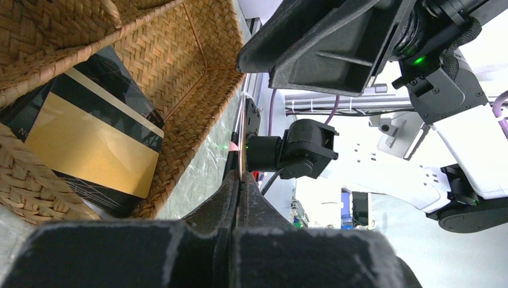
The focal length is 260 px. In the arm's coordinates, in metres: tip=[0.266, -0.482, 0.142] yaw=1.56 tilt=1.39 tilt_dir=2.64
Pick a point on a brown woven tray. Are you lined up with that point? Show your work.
Brown woven tray: at (175, 38)
Where the gripper would land if it went straight down: (135, 176)
Gap right in the image ≈ 0.071 m
Gap up in the image ≈ 0.153 m
Image right, in the arm's axes = (cos(yaw), sin(yaw)) = (cos(1.56), sin(1.56)) = (0.011, 1.000)
Image up, in the arm's axes = (-sin(yaw), cos(yaw)) = (-1.000, 0.011)
Move = gap right · image right + gap up · image up = 0.071 · (0.011, 1.000) + 0.153 · (-1.000, 0.011) = (-0.152, 0.073) m
New position = tip + move = (0.266, -0.482) + (-0.152, 0.073) = (0.114, -0.409) m
Distance to move = √((-0.152)² + 0.073²) = 0.169 m
Lined up (within 0.02 m)? 0.169 ≥ 0.02, so no
